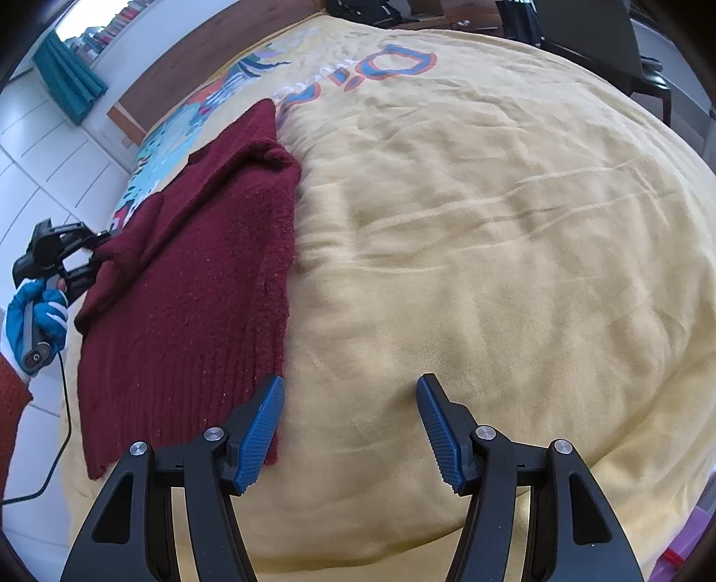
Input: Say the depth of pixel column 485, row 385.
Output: The camera is 113 mm from pixel column 485, row 385.
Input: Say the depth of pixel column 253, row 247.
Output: The camera is 196 mm from pixel column 253, row 247.
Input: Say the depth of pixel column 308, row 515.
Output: The camera is 117 mm from pixel column 308, row 515.
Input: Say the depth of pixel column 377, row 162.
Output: The camera is 193 mm from pixel column 377, row 162.
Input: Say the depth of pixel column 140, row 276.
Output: The camera is 288 mm from pixel column 140, row 276.
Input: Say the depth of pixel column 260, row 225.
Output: The camera is 194 mm from pixel column 260, row 225.
